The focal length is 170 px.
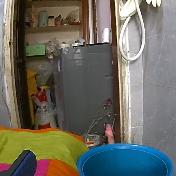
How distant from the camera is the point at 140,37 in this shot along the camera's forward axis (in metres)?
1.068

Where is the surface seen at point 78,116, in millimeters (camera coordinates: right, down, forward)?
(-77, 232, 1418)

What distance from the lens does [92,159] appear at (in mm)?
511

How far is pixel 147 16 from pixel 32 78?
1352 mm

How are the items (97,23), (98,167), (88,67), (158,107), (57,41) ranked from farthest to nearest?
(57,41), (97,23), (88,67), (158,107), (98,167)

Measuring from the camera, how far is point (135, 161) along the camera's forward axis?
536 mm

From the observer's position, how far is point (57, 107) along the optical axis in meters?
1.775

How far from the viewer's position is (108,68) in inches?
57.68

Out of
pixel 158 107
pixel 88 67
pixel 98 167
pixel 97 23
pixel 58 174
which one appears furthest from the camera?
pixel 97 23

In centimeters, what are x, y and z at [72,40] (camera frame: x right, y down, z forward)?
(-22.6, -66.0, 232.1)

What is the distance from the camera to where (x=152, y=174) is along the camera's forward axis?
48.0cm

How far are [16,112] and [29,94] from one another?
871 millimetres

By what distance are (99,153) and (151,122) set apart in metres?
0.618

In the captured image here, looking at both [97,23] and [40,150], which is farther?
[97,23]

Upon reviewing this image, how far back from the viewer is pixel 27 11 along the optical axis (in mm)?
2045

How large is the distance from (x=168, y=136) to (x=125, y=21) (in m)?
0.709

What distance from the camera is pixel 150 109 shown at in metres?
1.039

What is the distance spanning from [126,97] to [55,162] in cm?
82.2

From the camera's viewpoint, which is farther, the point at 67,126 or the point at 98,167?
the point at 67,126

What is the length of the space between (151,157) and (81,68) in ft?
3.326

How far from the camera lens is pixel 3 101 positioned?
36.16 inches

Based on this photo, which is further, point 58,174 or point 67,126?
point 67,126

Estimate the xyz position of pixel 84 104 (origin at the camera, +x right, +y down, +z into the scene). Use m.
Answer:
(-0.032, 0.137, 1.424)
